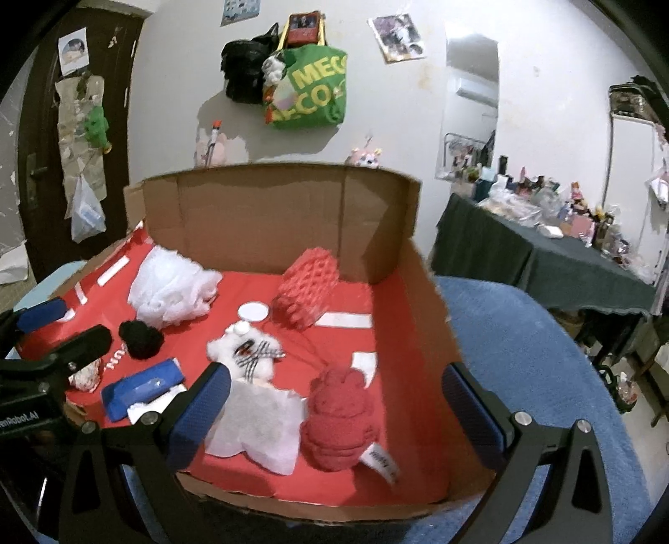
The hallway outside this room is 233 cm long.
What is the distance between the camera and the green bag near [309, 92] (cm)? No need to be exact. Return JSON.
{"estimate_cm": 76}

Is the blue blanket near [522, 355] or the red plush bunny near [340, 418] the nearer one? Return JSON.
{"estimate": "red plush bunny"}

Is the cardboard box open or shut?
Open

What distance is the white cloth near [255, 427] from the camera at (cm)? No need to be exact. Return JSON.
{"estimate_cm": 13}

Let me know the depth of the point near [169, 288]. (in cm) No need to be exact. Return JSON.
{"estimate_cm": 19}

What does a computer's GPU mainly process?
Graphics

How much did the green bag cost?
The photo doesn't show what the bag cost.

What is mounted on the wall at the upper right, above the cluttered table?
A mirror

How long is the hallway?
233 cm

